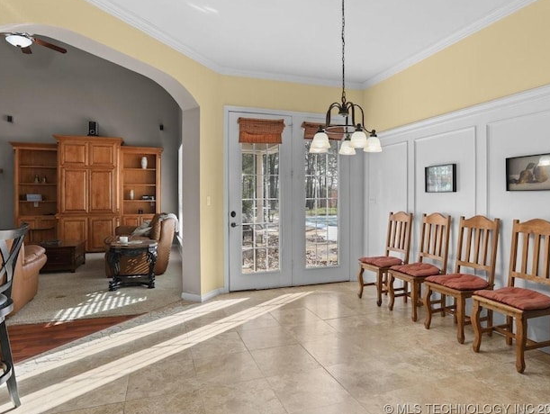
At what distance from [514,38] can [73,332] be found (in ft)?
16.4

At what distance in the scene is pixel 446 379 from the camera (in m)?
2.60

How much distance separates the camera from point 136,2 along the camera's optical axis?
10.5 feet

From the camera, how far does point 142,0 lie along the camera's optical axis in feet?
10.4

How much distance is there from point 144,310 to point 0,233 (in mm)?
2480

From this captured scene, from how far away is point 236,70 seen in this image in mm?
4879

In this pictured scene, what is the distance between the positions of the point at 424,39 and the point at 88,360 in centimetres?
455

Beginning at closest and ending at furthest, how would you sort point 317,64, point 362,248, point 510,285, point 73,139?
point 510,285, point 317,64, point 362,248, point 73,139

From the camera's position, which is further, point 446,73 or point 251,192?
point 251,192

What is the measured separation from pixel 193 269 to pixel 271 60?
283 centimetres

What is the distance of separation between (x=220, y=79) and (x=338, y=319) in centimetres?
338

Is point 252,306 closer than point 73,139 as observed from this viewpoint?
Yes

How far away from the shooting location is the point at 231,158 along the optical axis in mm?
4897

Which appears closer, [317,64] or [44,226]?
[317,64]

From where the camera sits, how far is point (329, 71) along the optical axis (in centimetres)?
499

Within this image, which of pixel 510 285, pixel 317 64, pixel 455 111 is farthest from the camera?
pixel 317 64

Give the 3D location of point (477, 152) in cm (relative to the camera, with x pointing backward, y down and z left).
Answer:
(-367, -56, -208)

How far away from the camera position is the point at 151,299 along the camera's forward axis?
467cm

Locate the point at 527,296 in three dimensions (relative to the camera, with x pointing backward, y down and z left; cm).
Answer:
(-282, 70, -199)

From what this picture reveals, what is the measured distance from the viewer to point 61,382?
8.50ft

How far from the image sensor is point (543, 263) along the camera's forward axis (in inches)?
119

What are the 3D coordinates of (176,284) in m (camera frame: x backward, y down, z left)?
(-5.44, 1.17, 1.47)

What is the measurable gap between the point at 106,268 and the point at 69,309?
5.73 ft
